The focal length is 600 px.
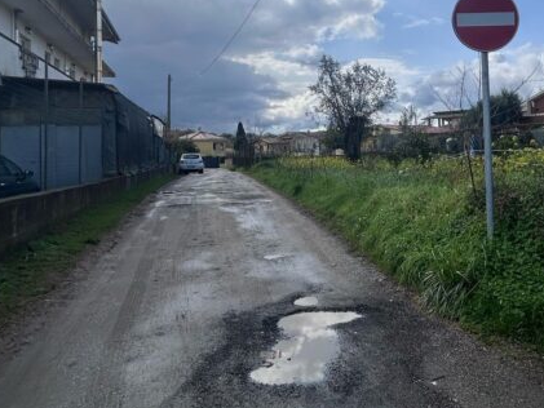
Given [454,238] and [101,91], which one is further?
[101,91]

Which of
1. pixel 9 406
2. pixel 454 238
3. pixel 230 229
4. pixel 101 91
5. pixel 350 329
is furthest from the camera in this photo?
pixel 101 91

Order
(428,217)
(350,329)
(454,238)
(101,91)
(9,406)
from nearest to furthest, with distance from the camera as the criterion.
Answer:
(9,406)
(350,329)
(454,238)
(428,217)
(101,91)

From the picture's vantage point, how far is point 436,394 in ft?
12.1

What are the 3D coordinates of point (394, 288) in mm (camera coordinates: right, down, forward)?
(1331, 918, 6394)

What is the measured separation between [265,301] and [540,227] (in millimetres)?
2743

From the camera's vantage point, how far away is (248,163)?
47.6 meters

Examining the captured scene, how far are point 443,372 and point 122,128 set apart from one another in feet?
64.6

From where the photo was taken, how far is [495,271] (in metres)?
5.21

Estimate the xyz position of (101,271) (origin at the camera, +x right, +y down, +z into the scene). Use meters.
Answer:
(-2.14, 0.86, 7.81)

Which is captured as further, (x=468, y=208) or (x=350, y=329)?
(x=468, y=208)

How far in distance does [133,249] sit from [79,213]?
4330 mm

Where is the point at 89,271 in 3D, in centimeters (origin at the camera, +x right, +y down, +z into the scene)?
(-229, 86, 782)

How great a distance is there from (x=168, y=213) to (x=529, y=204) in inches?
404

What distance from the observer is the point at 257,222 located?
1239 cm

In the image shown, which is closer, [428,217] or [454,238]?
[454,238]

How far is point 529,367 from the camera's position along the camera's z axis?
13.1 feet

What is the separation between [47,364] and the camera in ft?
14.8

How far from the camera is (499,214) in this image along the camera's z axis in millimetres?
6005

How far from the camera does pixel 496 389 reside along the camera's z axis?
372cm

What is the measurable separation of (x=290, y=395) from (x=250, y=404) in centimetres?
27

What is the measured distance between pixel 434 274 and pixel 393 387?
2136 millimetres

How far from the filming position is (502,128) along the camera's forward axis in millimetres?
9438
